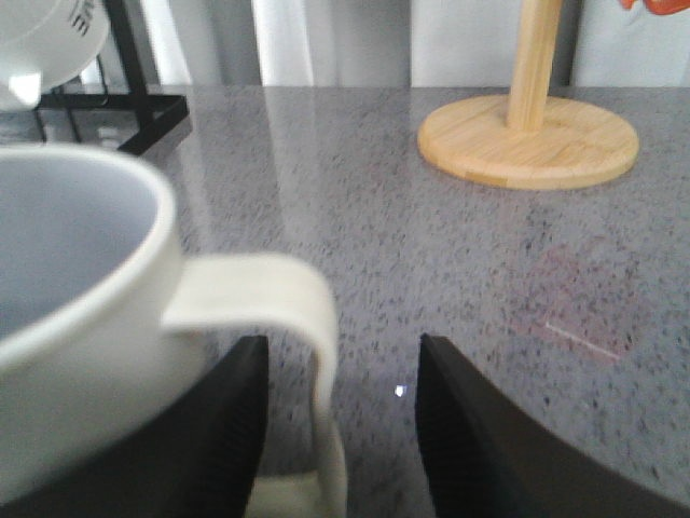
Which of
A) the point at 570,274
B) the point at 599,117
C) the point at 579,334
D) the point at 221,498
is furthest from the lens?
the point at 599,117

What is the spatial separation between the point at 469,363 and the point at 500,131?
0.267m

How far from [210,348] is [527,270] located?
0.451 ft

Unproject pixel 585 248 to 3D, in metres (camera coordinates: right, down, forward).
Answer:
(0.112, 0.001, 0.245)

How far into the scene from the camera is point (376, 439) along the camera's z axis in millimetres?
164

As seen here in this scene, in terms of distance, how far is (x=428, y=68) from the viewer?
1.516 ft

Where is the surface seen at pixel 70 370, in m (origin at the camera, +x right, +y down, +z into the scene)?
(-0.036, 0.017, 0.072)

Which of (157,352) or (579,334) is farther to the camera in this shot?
(579,334)

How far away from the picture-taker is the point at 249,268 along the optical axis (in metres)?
0.095

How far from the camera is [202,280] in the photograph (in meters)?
0.093

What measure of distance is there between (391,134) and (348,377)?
0.748 feet

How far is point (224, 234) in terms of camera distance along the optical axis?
270mm

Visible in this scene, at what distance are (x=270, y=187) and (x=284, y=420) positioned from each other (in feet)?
0.559

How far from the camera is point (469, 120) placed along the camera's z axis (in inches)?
13.99

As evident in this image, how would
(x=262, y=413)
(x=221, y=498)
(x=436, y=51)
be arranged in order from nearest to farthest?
1. (x=221, y=498)
2. (x=262, y=413)
3. (x=436, y=51)

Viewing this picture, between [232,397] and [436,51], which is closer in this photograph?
[232,397]

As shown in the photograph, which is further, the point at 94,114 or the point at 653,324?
the point at 94,114

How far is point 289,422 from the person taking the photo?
0.171 metres

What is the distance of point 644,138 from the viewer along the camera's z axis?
346 millimetres

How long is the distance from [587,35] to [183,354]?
0.437m

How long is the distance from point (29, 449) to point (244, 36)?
0.481 metres

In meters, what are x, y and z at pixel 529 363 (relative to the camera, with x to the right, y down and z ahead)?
(0.066, 0.041, 0.187)

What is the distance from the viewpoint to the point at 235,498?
8.8cm
